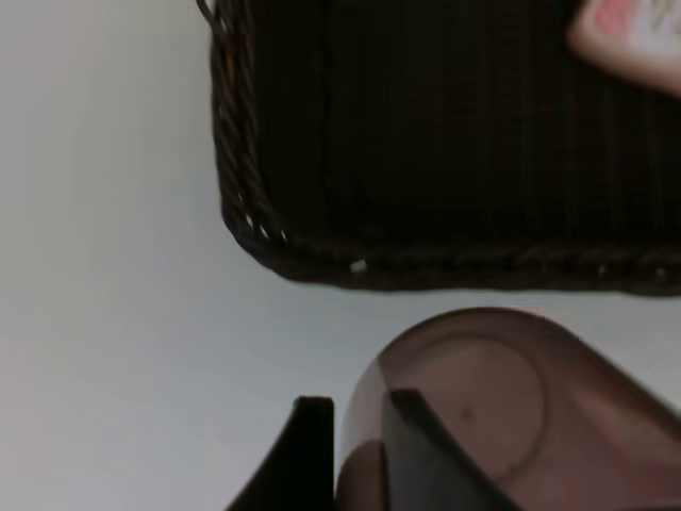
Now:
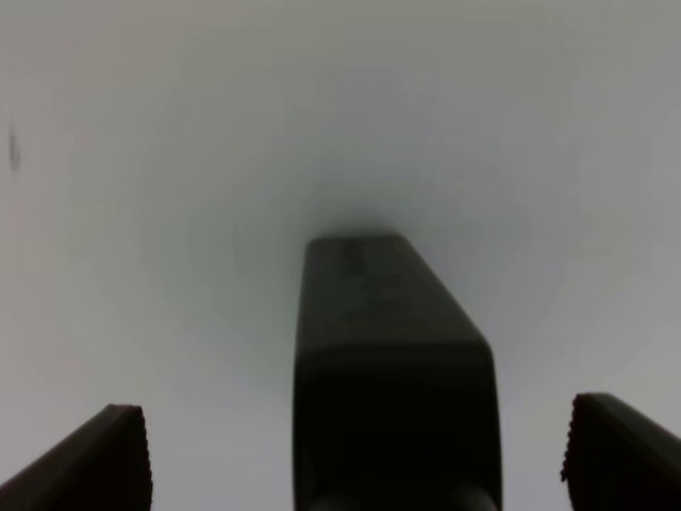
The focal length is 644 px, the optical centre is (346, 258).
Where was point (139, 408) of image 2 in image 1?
on the gripper
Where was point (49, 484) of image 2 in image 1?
on the gripper
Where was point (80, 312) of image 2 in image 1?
out of view
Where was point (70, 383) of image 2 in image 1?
out of view
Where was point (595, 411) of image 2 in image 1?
on the gripper
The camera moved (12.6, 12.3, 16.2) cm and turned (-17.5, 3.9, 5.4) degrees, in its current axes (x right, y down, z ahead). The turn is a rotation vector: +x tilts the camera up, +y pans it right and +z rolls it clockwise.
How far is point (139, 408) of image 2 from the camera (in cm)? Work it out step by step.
Match in image 1: it moves with the camera, so can't triangulate
Depth: about 11.3 cm
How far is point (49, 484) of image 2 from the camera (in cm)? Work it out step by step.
Match in image 1: it moves with the camera, so can't triangulate
Depth: about 8.9 cm
